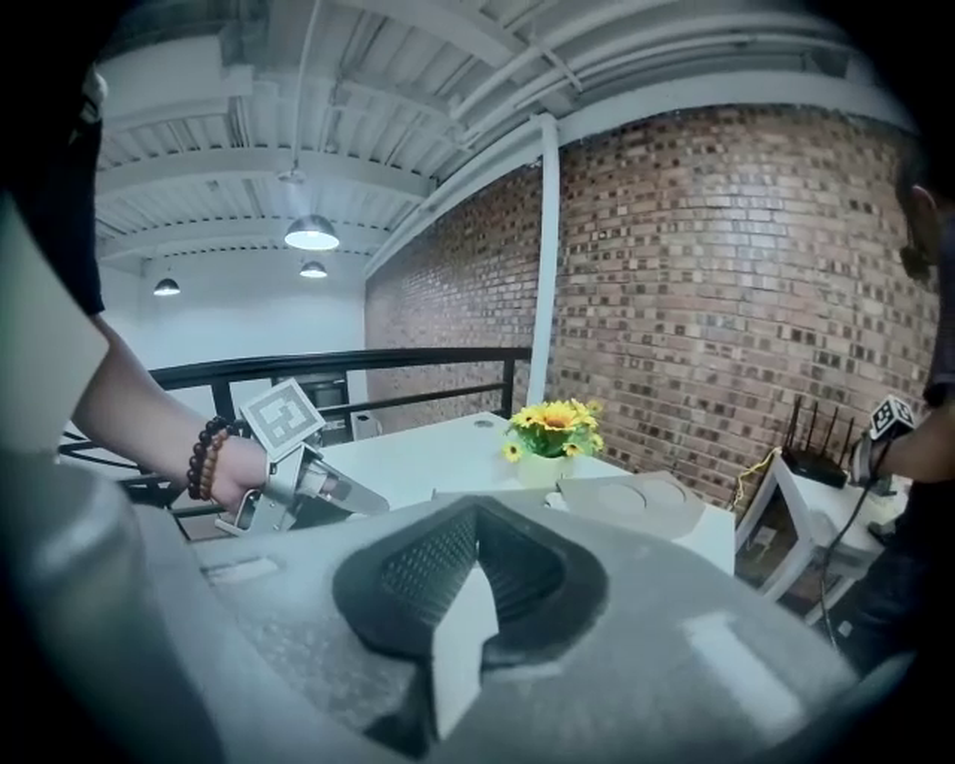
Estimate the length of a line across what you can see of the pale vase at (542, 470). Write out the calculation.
Actual size ≈ 10.7 cm
Endpoints: (518, 470), (572, 470)
Apparent size = 572 - 518 = 54 px
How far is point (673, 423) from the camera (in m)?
0.835
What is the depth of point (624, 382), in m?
1.008
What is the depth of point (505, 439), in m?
0.638
